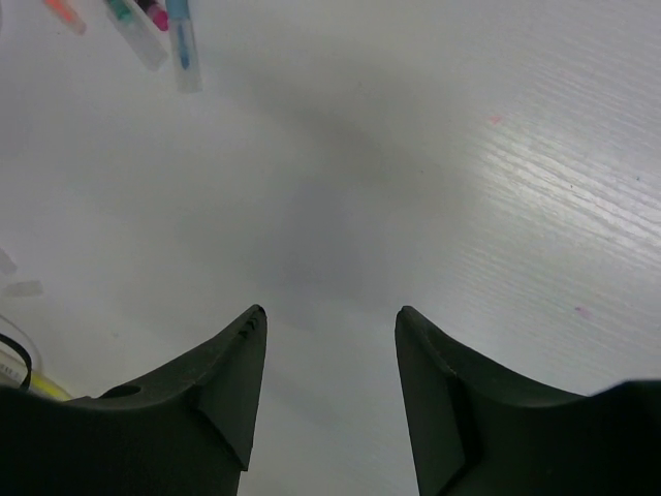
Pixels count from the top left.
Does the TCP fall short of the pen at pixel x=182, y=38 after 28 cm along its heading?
No.
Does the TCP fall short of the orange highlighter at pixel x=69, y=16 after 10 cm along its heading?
Yes.
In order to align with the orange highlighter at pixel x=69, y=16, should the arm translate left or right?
Left.
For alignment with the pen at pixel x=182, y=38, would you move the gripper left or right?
Left.
